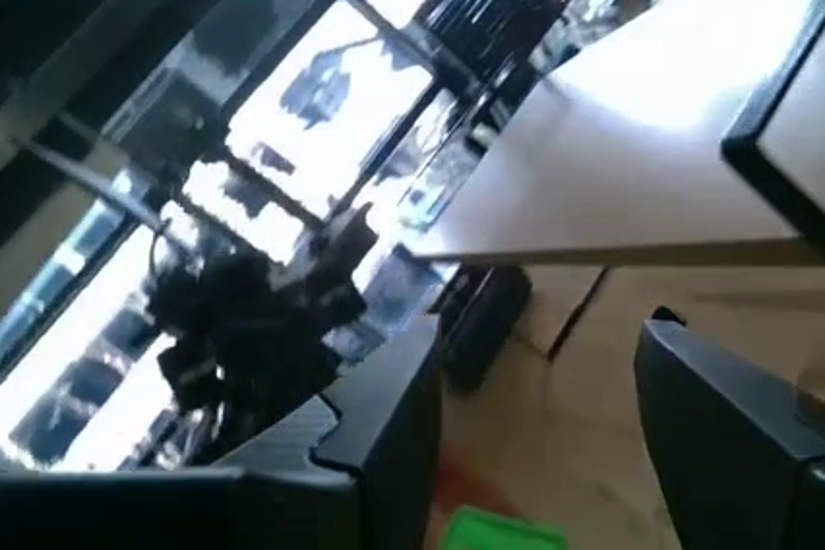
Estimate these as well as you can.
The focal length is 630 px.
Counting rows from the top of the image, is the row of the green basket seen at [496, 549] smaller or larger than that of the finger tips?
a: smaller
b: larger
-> b
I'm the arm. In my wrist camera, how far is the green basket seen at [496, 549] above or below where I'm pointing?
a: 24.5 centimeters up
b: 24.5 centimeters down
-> b
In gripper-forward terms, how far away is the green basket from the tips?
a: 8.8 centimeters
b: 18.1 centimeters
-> b
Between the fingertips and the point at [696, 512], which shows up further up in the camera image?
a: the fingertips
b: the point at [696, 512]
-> a
